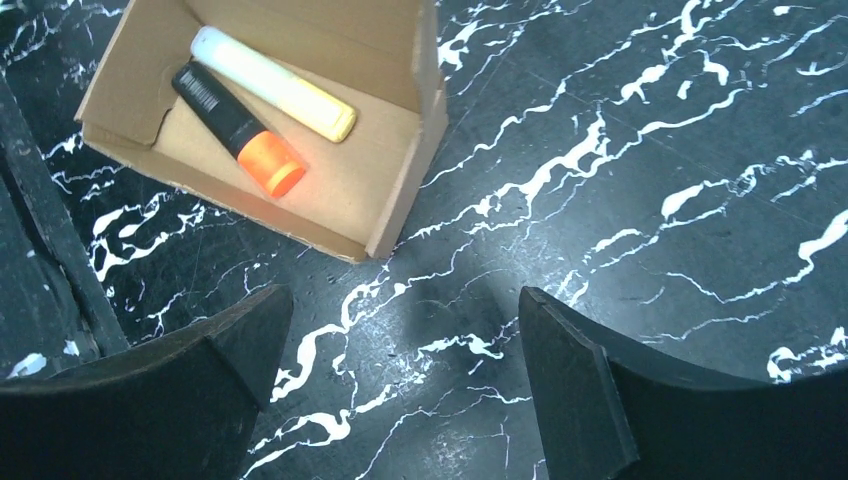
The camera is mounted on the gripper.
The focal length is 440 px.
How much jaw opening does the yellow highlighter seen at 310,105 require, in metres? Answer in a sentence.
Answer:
The real width of the yellow highlighter seen at 310,105 is roughly 0.02 metres.
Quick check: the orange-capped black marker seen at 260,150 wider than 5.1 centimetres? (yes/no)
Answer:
no
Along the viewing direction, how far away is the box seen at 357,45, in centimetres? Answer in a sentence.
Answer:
Along the camera's viewing axis, the box seen at 357,45 is 23 centimetres out.
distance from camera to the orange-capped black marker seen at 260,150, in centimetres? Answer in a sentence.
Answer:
Relative to the camera, the orange-capped black marker seen at 260,150 sits at a depth of 26 centimetres.
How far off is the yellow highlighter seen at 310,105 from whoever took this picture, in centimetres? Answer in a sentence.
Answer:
Measured from the camera, the yellow highlighter seen at 310,105 is 26 centimetres away.
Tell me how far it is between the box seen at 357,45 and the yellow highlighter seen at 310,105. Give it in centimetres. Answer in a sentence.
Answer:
The 3D distance between the box seen at 357,45 and the yellow highlighter seen at 310,105 comes to 5 centimetres.
